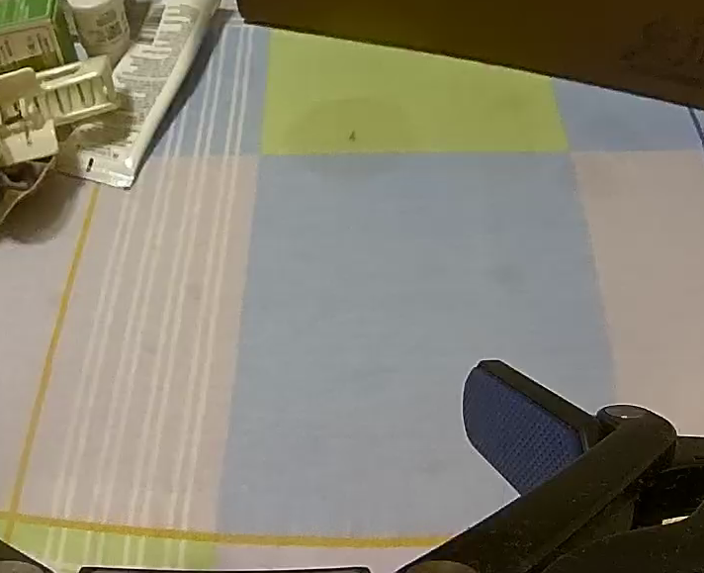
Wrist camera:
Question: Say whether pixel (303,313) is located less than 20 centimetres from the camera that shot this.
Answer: No.

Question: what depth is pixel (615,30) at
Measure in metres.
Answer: ~0.330 metres.

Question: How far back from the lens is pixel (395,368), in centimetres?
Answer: ~28.2 centimetres.

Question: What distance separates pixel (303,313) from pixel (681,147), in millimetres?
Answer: ~206 millimetres.

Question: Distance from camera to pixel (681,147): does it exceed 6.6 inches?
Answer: Yes.

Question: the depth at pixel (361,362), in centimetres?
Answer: ~28.3 centimetres.

